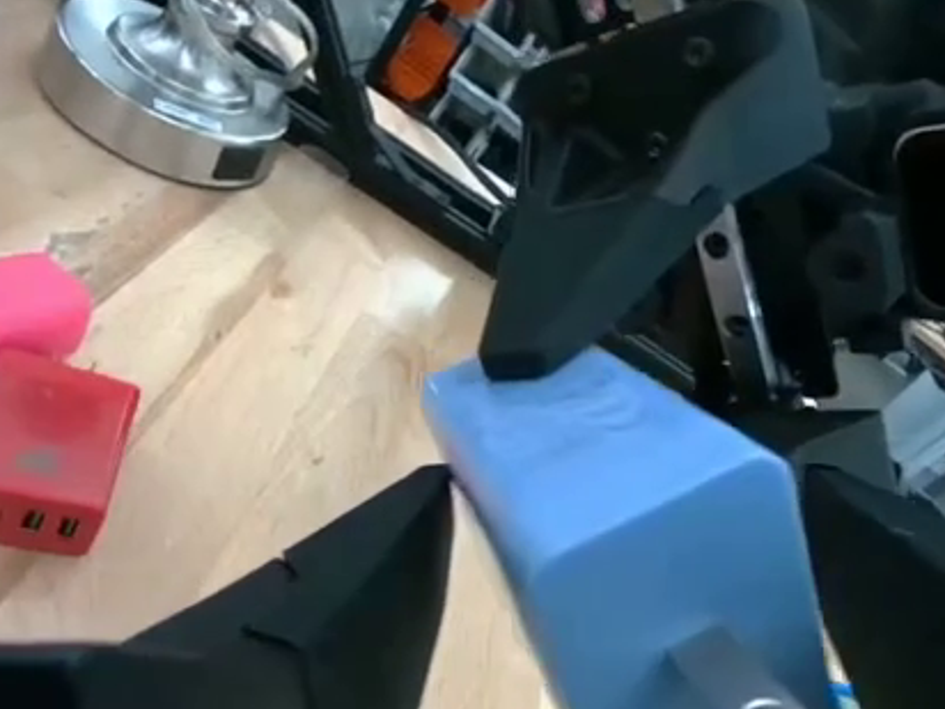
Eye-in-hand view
Measuring x from the photo's centre, increasing to the right, is the red USB wall charger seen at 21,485's horizontal error negative or positive?
negative
Does moving the light blue block seen at 631,501 a short way to the left in the image take it farther from the red USB wall charger?
no
If you set aside whichever of the red USB wall charger and the light blue block seen at 631,501 is farther from the camera, is the red USB wall charger what remains?
no
Suppose a leash fixed at the camera lets a toy go as far as the red USB wall charger at most. Could the toy get to the light blue block seen at 631,501?
yes
